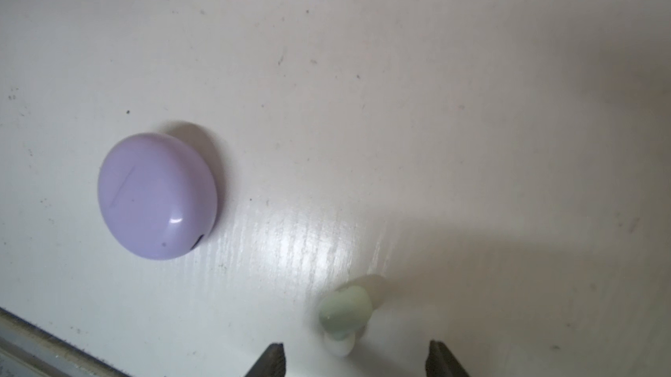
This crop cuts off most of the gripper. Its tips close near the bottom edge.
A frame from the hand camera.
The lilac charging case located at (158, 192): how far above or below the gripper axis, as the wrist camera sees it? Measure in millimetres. up 47
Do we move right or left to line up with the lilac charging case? left
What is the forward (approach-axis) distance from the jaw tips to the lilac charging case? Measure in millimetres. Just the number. 31
